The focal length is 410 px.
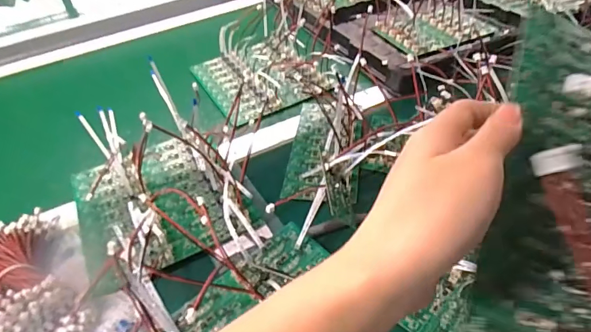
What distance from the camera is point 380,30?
0.704m

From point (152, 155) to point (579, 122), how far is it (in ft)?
1.446

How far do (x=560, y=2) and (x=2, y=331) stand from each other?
2.939 ft

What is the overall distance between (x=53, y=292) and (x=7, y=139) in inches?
32.86

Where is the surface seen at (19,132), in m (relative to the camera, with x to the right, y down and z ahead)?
(-0.679, -0.081, 0.994)

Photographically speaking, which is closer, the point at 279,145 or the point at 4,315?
the point at 4,315

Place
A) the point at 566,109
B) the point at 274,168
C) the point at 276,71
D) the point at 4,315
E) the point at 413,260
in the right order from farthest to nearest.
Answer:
1. the point at 276,71
2. the point at 274,168
3. the point at 4,315
4. the point at 566,109
5. the point at 413,260

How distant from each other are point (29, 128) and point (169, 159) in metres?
0.710

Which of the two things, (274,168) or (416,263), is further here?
(274,168)

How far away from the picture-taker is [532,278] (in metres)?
0.183

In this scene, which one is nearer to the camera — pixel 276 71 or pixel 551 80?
pixel 551 80

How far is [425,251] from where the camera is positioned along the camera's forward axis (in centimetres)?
15.3

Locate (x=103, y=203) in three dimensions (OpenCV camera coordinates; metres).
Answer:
(-0.217, 0.042, 0.456)

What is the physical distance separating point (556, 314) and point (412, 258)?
0.083 meters

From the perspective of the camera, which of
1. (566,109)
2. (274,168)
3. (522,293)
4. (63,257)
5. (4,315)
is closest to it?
(522,293)

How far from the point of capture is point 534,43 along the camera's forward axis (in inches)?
8.92

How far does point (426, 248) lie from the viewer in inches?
6.03

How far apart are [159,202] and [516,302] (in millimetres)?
373

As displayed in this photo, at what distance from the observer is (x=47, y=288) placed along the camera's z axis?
328mm

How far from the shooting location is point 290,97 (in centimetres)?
60.4

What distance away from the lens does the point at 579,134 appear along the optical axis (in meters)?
0.212

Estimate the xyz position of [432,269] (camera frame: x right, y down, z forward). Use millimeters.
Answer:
(53, 40, 157)

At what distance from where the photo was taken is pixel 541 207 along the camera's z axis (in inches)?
7.68
